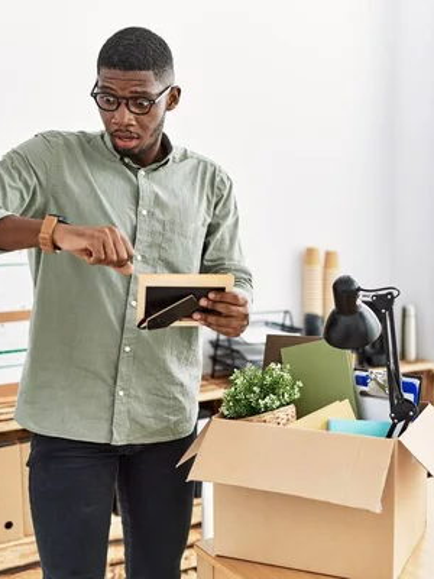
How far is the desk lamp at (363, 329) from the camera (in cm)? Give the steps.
Endpoints: (364, 288), (387, 437)
True size ≈ 25.2 cm
Size in the image = √((387 − 364)² + (437 − 288)²) = 151 px
Focal length ≈ 780 px
Distance from the camera = focal length × true size / size in the image = 780 × 25.2 / 151 = 130.2 cm
